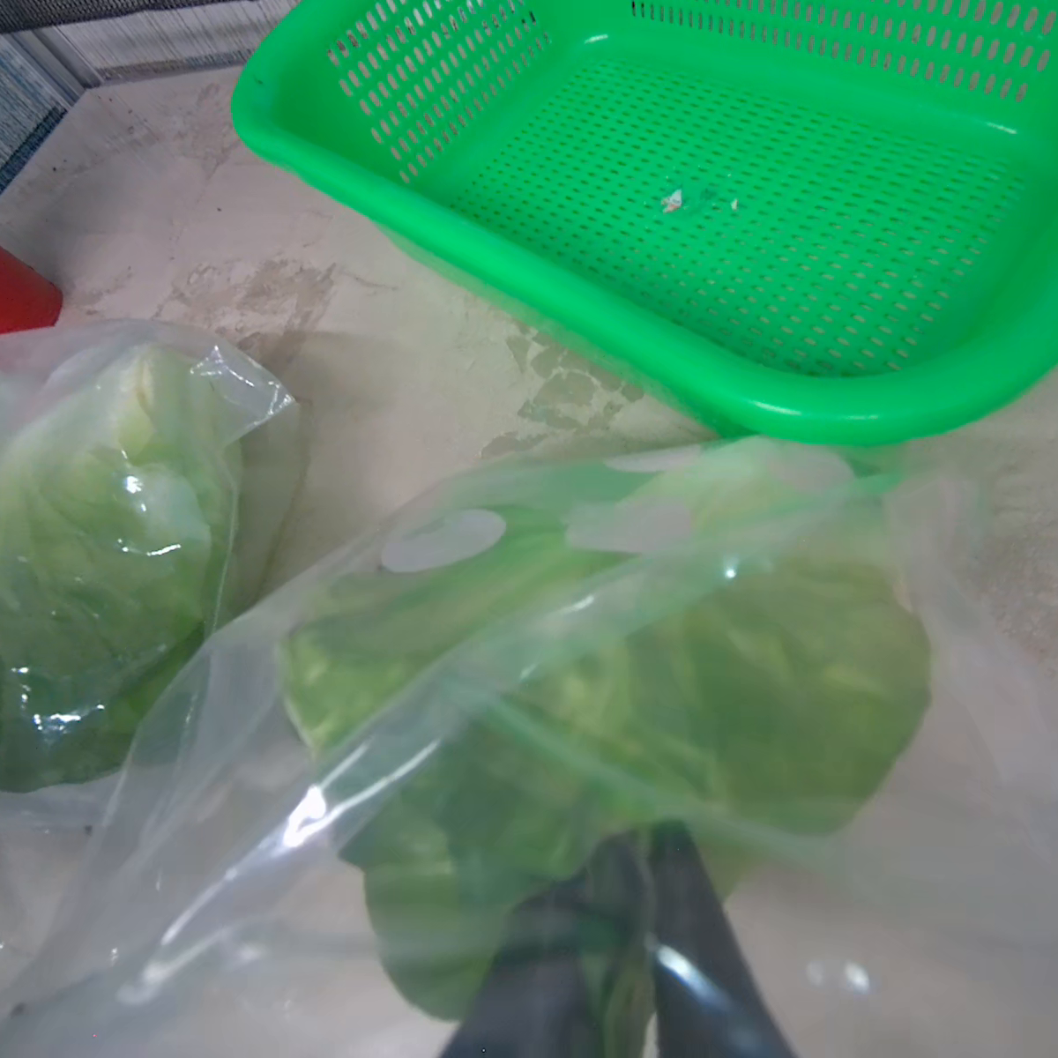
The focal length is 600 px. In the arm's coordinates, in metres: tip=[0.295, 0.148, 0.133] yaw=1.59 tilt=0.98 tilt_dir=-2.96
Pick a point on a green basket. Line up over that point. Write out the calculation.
Green basket: at (824, 211)
Spot straight below the gripper: (704, 869)
Gap right in the picture: about 0.078 m
Gap up in the picture: about 0.272 m
Picture right, in the arm's axes = (cos(yaw), sin(yaw)) = (cos(1.59), sin(1.59)) = (-0.019, 1.000)
Picture up, in the arm's axes = (-sin(yaw), cos(yaw)) = (-1.000, -0.019)
Move = gap right * picture right + gap up * picture up = 0.078 * (-0.019, 1.000) + 0.272 * (-1.000, -0.019) = (-0.273, 0.073) m
Target = tip + move = (0.295, 0.148) + (-0.273, 0.073) = (0.022, 0.221) m
Distance to move = sqrt((-0.273)^2 + 0.073^2) = 0.283 m
Lined up before moving (within 0.02 m)? 0.283 >= 0.02, so no
